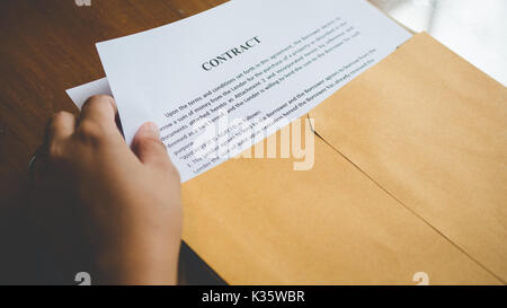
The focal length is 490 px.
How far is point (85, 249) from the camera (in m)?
0.306
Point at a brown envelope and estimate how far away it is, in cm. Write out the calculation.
Pixel: (314, 227)
Endpoints: (184, 202), (499, 281)
Apparent span = √((499 − 184)² + (281 − 202)²) = 325 px
True span ≈ 20.8 cm
Depth = focal length × true span ÷ apparent span = 490 × 20.8 ÷ 325 = 31.4 cm
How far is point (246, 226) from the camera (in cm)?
31.2
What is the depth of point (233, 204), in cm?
31.9
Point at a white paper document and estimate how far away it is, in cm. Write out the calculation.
Pixel: (89, 91)
Endpoints: (70, 97), (108, 84)
Apparent span = √((108 − 70)² + (97 − 84)²) = 40 px
True span ≈ 3.1 cm
Depth = focal length × true span ÷ apparent span = 490 × 3.1 ÷ 40 = 38.0 cm
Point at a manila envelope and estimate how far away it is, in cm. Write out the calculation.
Pixel: (370, 185)
Endpoints: (196, 251), (505, 133)
Apparent span = √((505 − 196)² + (251 − 133)²) = 331 px
True span ≈ 21.9 cm
Depth = focal length × true span ÷ apparent span = 490 × 21.9 ÷ 331 = 32.4 cm
